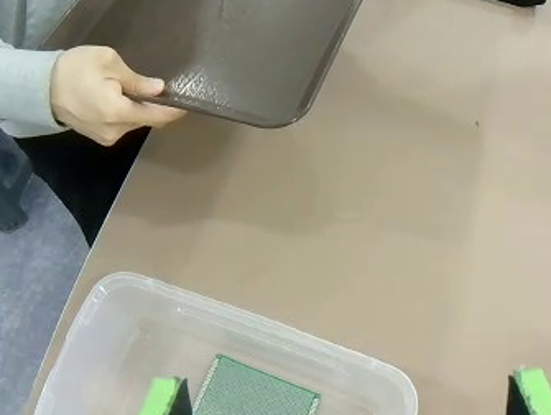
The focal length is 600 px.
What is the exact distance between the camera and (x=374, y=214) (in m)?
0.697

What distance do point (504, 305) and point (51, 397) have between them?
49.4 cm

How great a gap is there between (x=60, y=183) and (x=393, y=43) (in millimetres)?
528

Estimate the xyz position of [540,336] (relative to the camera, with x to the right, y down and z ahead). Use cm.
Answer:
(30.0, 15.0, 62.1)

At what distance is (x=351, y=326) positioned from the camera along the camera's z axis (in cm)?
63.4

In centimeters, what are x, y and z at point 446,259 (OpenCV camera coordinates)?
(19.8, 6.1, 66.8)

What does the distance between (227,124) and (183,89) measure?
0.206 meters

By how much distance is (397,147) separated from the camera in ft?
2.432

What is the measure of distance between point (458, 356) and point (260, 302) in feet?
0.740

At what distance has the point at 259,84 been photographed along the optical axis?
550 mm

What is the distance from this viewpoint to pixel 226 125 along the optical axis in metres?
0.759

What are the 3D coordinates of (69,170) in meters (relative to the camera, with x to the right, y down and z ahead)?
(-0.296, -0.052, 0.820)

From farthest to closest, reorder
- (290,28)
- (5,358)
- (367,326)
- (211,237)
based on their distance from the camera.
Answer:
(5,358), (211,237), (367,326), (290,28)

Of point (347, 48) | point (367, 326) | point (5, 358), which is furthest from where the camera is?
point (5, 358)

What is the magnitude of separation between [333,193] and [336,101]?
0.459 feet

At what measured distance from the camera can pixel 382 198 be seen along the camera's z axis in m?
0.706

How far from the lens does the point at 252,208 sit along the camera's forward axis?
703 mm

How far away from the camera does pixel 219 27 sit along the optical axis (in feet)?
1.951

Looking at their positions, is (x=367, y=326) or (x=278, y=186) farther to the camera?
(x=278, y=186)

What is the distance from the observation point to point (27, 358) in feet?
4.924

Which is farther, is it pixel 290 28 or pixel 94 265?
pixel 94 265

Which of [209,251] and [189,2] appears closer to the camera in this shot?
[189,2]

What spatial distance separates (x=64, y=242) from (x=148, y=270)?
109.6 centimetres
